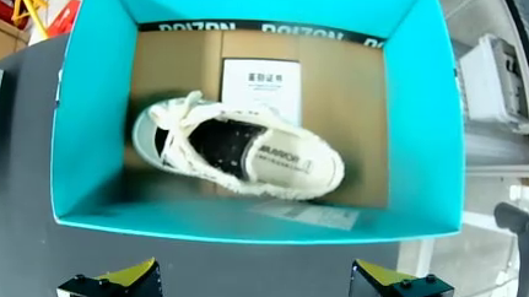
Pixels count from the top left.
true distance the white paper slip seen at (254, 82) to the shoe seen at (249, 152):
5.4 inches.
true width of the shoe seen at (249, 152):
3.2 inches.
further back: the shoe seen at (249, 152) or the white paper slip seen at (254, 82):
The white paper slip.
